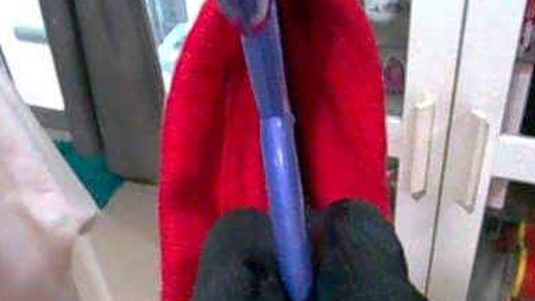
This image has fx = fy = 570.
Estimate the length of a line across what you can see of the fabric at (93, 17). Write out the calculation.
True size ≈ 20.8 cm
Edges: (47, 29), (144, 5)
Size in the image = √((144 − 47)² + (29 − 5)²) = 100 px
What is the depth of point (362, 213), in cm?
8.7
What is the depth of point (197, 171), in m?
0.126
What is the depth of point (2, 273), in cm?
44.4
